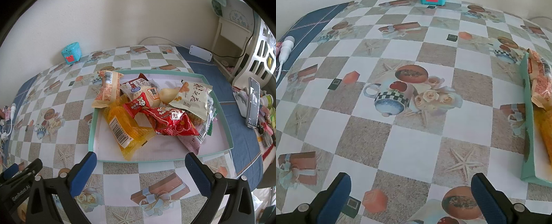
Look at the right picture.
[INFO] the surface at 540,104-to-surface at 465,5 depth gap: 8 inches
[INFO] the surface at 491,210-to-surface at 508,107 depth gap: 6 inches
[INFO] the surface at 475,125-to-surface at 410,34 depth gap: 4 inches
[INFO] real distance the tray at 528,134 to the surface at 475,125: 3 inches
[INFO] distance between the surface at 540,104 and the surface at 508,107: 2 inches
